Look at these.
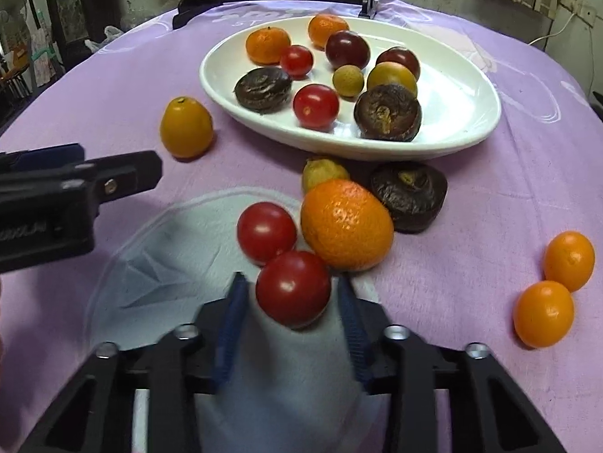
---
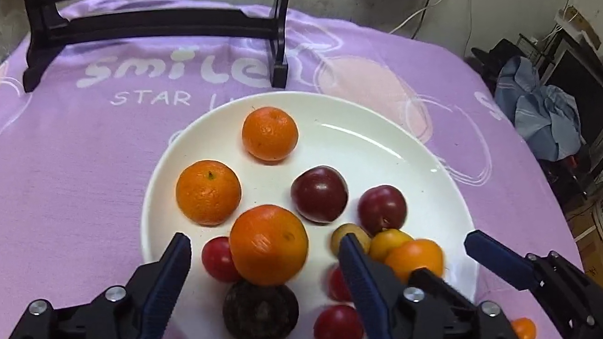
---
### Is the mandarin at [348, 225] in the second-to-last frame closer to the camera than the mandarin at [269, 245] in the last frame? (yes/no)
yes

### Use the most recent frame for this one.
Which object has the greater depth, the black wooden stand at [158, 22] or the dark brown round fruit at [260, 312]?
the black wooden stand

